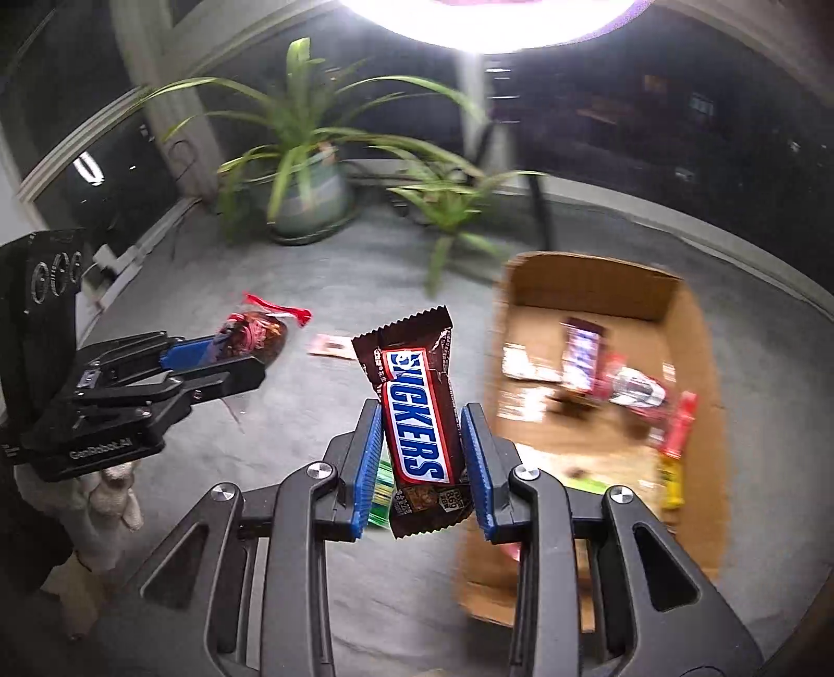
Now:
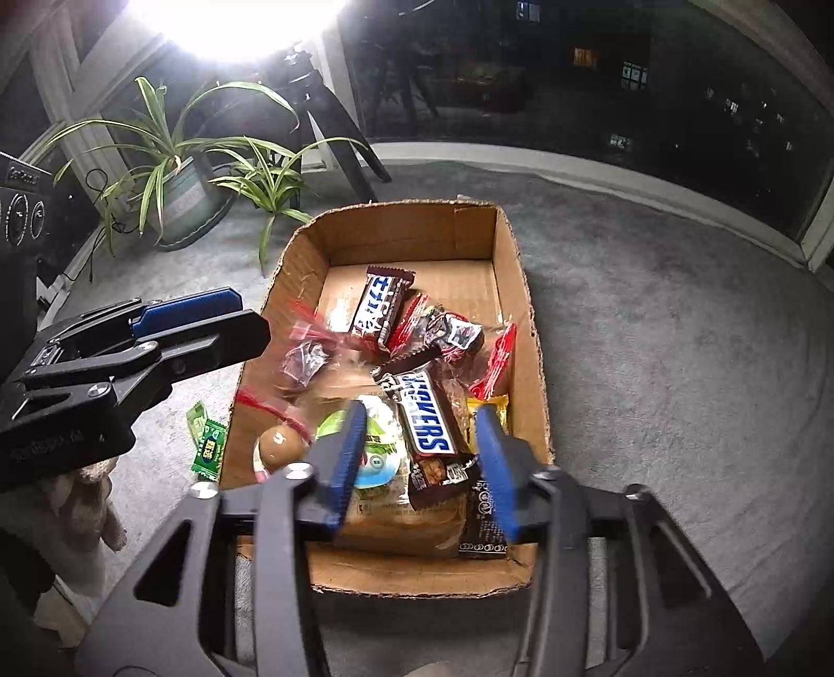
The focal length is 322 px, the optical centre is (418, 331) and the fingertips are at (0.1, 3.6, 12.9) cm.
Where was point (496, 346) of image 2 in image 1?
[676, 409]
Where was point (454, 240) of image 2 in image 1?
[638, 301]
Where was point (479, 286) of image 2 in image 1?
[654, 346]
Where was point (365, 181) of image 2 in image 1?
[549, 219]
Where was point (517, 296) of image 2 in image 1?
[703, 369]
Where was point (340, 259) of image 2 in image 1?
[529, 299]
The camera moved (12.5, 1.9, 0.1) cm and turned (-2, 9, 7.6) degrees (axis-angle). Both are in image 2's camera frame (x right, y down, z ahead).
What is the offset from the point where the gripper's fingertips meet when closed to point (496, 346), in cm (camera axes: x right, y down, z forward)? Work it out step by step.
In image 1: (676, 409)
Lens distortion: too large to triangulate
Estimated depth ~ 21.1 cm
Right of the camera = (x - centre x) * depth / focal length = (496 - 418) * 21.1 / 322 = 5.1 cm
Down from the camera = (y - centre y) * depth / focal length = (346 - 331) * 21.1 / 322 = 1.0 cm
From the fingertips = (right, down, depth) - fingertips = (5.1, 1.0, 21.1) - (0.1, 3.6, 12.9) = (5.0, -2.6, 8.2) cm
Between the fingers? no
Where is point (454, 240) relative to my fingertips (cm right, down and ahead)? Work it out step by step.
In image 1: (638, 301)
Lens distortion: too large to triangulate
Estimated depth ~ 27.3 cm
Right of the camera ~ 3.1 cm
Down from the camera ~ -7.9 cm
From the fingertips = (right, down, depth) - fingertips = (3.1, -7.9, 27.3) - (0.1, 3.6, 12.9) = (3.0, -11.5, 14.4) cm
Between the fingers? no
